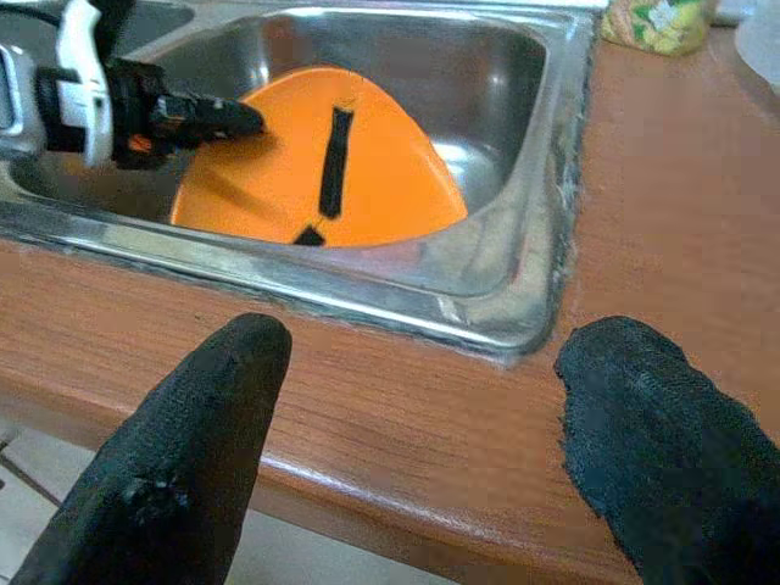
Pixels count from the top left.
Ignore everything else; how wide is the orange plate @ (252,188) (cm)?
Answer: Around 17.9 cm
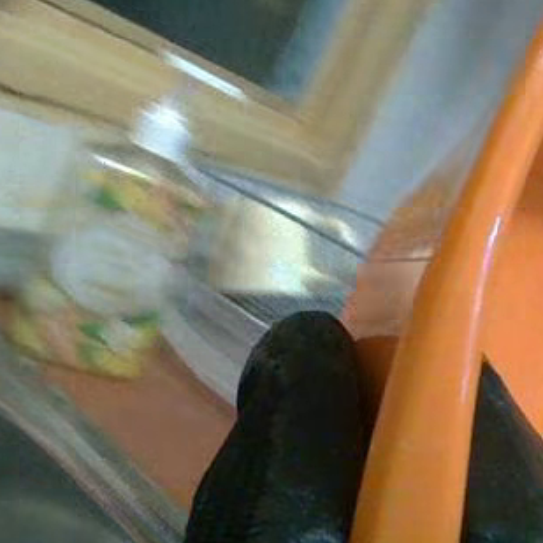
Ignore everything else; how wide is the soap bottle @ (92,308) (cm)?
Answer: Around 7.1 cm
